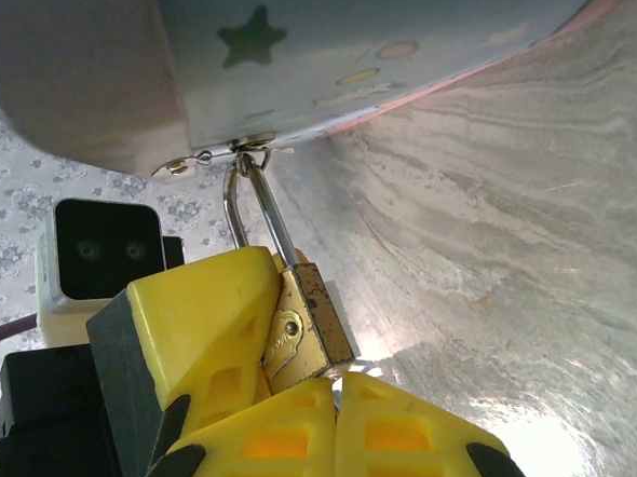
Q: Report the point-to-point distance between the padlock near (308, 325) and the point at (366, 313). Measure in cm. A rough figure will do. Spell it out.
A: twelve centimetres
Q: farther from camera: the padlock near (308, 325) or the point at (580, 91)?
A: the padlock near (308, 325)
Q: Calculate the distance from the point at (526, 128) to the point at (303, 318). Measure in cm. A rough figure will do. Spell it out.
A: six centimetres
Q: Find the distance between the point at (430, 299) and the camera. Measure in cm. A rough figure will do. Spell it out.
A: fourteen centimetres
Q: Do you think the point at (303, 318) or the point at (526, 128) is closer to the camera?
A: the point at (526, 128)
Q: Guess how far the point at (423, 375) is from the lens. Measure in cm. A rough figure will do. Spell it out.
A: sixteen centimetres
